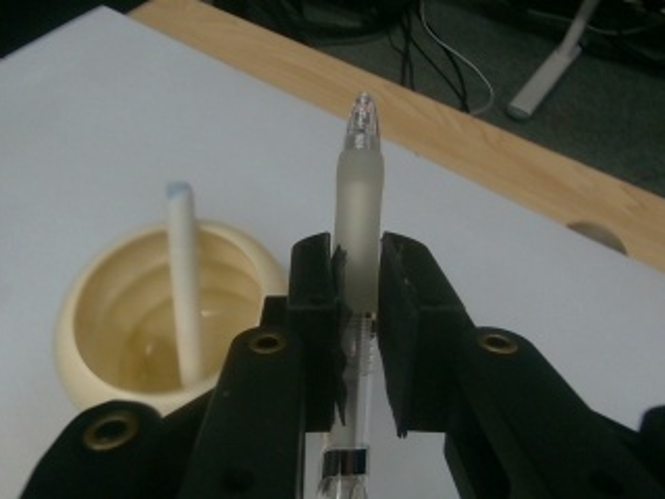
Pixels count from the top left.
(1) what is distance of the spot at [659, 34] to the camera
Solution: about 1.620 m
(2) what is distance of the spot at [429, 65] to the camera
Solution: about 1.516 m
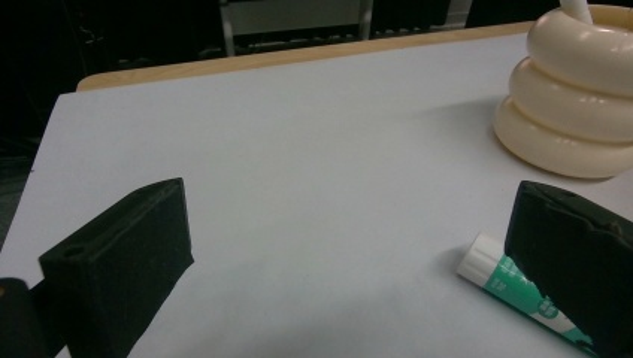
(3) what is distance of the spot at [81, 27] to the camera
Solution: about 1.436 m
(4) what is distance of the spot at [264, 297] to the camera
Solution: about 0.164 m
